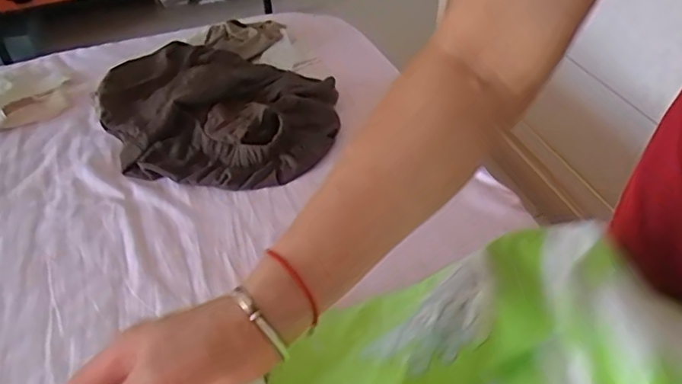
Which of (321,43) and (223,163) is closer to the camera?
(223,163)

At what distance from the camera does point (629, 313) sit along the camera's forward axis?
0.354 meters

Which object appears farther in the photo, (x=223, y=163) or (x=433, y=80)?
(x=223, y=163)

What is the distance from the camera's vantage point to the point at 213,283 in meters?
0.658

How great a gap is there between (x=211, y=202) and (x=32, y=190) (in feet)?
0.839

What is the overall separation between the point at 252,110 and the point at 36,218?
12.54 inches

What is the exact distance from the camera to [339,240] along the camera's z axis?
331mm

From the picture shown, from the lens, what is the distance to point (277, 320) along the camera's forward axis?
322 millimetres

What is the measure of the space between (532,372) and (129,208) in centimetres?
53.7

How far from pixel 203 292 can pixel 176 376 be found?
346 millimetres

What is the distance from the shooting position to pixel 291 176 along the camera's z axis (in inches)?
30.11

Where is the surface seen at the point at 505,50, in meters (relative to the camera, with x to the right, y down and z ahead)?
(0.097, -0.083, 0.325)

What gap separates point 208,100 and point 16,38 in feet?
4.168

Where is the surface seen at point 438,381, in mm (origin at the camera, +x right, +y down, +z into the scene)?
(71, 137, 398)

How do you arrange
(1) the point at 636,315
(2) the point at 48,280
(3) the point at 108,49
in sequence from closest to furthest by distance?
(1) the point at 636,315 < (2) the point at 48,280 < (3) the point at 108,49

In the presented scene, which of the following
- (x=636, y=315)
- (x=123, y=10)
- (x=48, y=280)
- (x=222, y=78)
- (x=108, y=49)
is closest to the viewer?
(x=636, y=315)

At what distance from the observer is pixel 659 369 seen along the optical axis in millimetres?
328

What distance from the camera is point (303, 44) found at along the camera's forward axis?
101.5 centimetres

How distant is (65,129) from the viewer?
85.4cm

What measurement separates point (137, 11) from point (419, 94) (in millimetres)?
1917

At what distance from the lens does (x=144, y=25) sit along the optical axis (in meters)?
2.054

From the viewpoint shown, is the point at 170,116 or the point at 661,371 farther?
the point at 170,116

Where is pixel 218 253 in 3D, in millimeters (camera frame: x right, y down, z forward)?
(-153, 77, 688)
